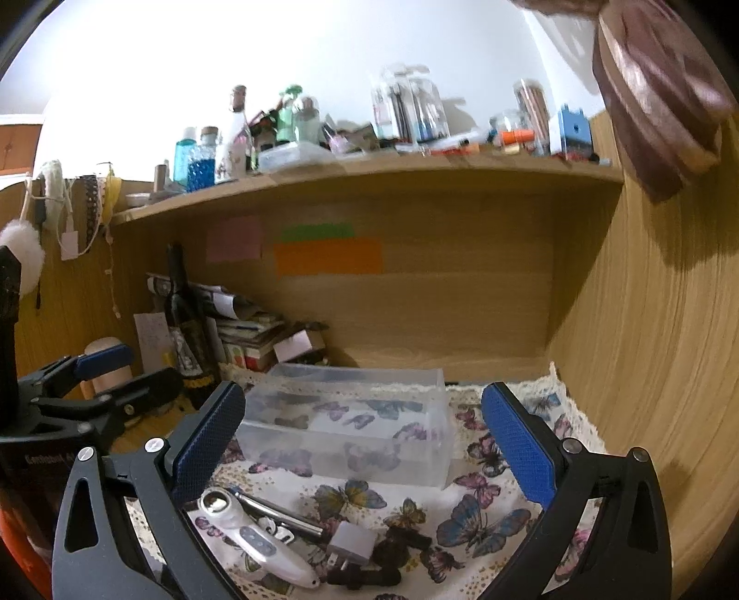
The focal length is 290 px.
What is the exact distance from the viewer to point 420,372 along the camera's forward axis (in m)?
0.398

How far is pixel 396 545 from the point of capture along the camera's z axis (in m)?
0.194

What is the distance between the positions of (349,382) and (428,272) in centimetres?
22.7

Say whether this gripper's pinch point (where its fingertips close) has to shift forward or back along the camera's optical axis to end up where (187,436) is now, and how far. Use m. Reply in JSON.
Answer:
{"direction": "back", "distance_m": 0.060}

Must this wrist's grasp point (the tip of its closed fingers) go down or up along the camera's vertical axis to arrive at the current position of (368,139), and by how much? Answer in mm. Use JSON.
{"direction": "up", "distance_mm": 197}

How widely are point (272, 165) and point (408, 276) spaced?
304 millimetres

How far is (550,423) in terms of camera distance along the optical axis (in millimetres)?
331

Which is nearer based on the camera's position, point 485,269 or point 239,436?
point 239,436

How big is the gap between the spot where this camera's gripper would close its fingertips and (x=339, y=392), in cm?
36.3

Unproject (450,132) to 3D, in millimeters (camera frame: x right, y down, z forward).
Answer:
(157, -308, 421)

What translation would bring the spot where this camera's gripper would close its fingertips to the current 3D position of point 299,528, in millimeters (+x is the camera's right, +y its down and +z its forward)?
(-61, 181, 81)

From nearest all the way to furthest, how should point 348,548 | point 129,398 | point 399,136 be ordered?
point 129,398 < point 348,548 < point 399,136

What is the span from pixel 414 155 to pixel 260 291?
41.7cm

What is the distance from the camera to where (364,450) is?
0.264m

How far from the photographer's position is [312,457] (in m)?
0.282

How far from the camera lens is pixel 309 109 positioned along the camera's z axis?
1.139 feet

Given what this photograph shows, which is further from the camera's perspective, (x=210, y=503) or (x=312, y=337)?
(x=312, y=337)

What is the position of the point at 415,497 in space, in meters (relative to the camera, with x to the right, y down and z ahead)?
(0.057, 0.207, 0.252)

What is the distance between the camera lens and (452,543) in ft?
0.615

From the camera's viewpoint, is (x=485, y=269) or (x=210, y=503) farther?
(x=485, y=269)

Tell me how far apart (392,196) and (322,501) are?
1.468ft

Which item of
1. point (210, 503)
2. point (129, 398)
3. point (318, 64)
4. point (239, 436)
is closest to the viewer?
point (129, 398)

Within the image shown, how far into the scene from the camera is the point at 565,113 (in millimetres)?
230

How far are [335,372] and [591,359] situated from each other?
0.376m

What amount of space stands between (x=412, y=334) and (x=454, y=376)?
11.9cm

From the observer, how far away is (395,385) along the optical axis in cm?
45.3

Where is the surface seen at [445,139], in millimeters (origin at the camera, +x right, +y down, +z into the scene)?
(96, -192, 279)
